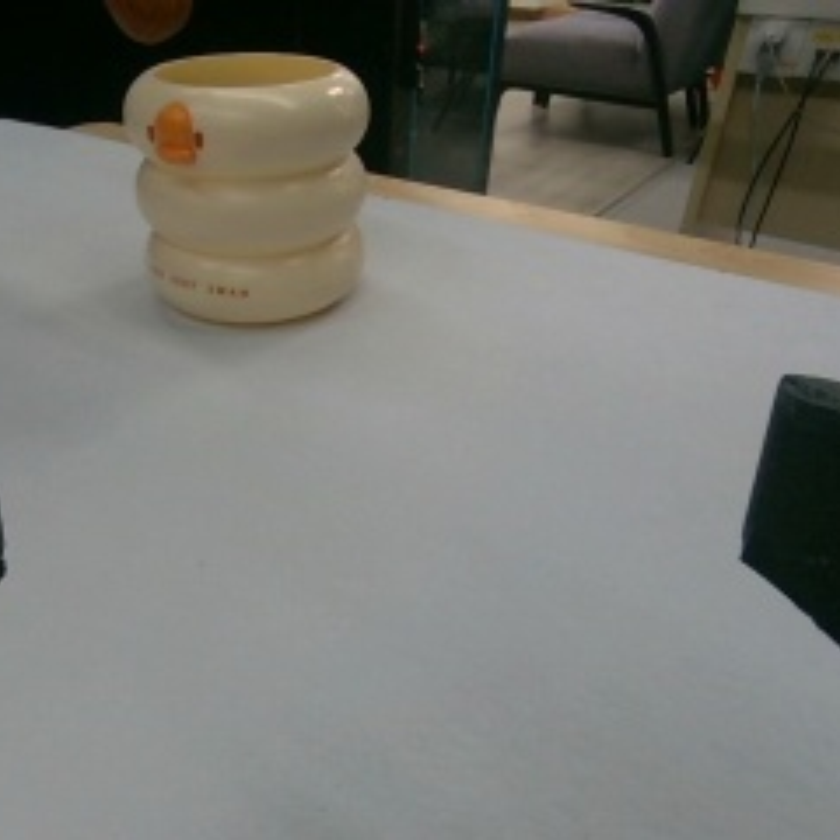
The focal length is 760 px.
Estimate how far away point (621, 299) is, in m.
0.366
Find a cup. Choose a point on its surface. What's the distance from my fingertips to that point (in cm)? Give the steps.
Where the fingertips would meet: at (376, 478), depth ≈ 11.2 cm
Cup: at (243, 120), depth ≈ 28.9 cm
Forward = object depth - fingertip depth = 28.9 - 11.2 = 17.7 cm
Right of the fingertips ≈ -3.6 cm
Down from the fingertips ≈ -12.3 cm
Total distance = sqrt(forward^2 + right^2 + down^2) = sqrt(17.7^2 + (-3.6)^2 + (-12.3)^2) = 21.9 cm
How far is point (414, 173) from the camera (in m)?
1.790
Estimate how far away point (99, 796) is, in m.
0.164
